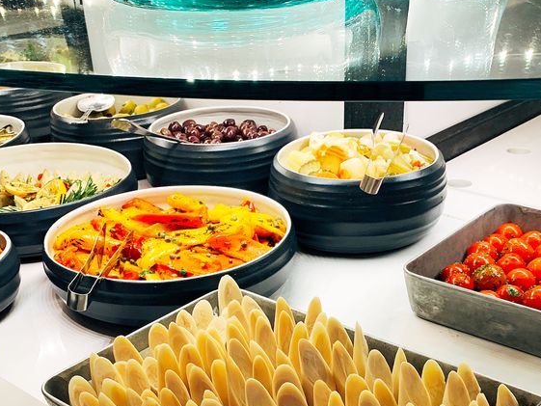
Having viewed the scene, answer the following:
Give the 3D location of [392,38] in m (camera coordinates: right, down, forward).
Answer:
(0.07, -0.09, 0.44)

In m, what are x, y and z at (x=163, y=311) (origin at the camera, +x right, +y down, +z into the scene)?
(-0.16, 0.16, 1.13)

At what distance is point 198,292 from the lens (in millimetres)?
1134

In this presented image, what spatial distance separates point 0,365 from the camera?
1.10 m

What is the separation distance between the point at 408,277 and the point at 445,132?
81cm

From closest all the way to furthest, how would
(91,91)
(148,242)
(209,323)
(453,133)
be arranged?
(91,91) → (209,323) → (148,242) → (453,133)

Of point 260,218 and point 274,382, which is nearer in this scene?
point 274,382

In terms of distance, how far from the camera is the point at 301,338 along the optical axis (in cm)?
90

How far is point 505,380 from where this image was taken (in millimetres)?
1001

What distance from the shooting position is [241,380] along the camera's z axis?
0.88 m

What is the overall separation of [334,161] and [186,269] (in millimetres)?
373

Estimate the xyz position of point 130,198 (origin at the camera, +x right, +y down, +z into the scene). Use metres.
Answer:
(-0.26, -0.01, 1.42)

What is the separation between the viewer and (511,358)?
104 centimetres

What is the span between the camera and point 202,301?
108cm

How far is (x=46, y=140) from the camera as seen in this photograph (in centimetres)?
199

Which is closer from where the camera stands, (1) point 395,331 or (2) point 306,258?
(1) point 395,331

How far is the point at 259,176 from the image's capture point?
5.09 feet

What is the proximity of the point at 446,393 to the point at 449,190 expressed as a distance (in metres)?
0.85

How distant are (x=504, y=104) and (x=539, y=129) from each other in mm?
135

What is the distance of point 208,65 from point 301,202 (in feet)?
3.09

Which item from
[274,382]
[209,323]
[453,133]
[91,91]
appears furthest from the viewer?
[453,133]

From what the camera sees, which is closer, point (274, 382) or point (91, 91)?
point (91, 91)

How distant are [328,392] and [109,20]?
1.60 ft
